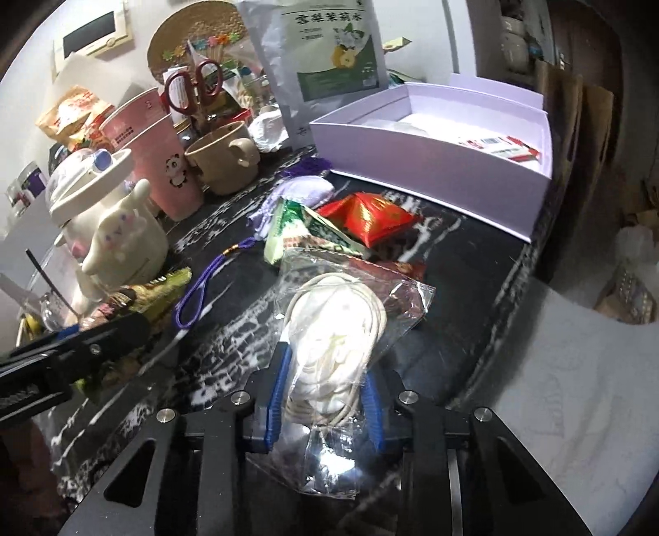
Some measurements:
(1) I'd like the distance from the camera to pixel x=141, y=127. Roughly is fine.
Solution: about 19 centimetres
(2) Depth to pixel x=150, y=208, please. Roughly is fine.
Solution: about 30 centimetres
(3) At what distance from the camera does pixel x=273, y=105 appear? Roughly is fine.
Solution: about 31 centimetres
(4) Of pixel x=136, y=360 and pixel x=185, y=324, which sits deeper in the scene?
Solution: pixel x=185, y=324
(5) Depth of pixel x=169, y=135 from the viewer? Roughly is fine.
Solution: about 22 centimetres
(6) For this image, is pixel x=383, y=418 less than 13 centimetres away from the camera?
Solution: yes
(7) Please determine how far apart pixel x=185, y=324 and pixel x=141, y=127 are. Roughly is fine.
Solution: about 22 centimetres
